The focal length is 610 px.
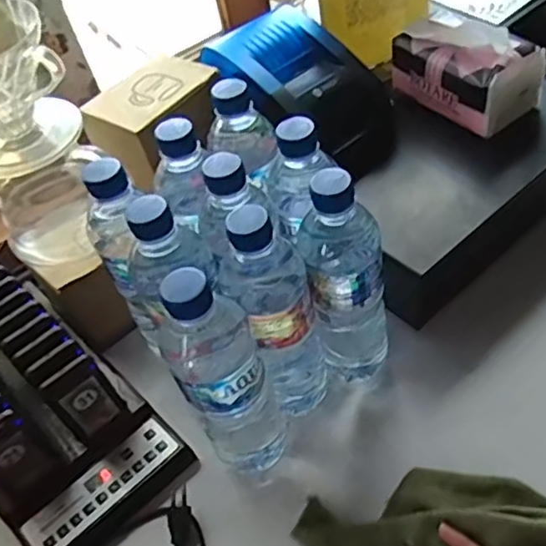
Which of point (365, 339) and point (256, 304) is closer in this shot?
point (256, 304)

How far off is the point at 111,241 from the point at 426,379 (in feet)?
1.011

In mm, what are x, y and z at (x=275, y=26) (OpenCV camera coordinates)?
(4, -255, 654)

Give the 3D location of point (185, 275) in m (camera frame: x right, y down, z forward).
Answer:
(-0.055, 0.002, 0.399)

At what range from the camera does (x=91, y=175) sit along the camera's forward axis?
487 mm

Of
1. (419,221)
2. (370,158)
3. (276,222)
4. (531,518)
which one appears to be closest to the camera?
(531,518)

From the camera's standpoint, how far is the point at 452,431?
0.548 metres

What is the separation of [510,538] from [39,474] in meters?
0.386

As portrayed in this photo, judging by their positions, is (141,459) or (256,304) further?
(141,459)

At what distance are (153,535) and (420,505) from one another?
0.735ft

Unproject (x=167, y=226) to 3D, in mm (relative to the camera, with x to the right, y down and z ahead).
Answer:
(-75, -33, 453)

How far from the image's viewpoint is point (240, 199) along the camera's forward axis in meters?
0.470

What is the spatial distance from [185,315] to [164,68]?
33.1cm

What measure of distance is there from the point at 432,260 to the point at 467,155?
165 millimetres

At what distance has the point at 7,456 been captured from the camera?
1.661 ft

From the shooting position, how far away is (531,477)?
1.693 feet

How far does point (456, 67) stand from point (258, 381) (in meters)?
0.400

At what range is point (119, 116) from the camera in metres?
0.588

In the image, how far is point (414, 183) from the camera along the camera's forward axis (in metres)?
0.621

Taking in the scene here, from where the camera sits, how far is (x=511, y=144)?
2.124ft

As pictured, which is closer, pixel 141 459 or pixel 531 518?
pixel 531 518

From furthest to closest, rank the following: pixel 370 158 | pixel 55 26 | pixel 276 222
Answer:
pixel 55 26 → pixel 370 158 → pixel 276 222

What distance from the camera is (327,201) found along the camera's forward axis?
0.431 metres
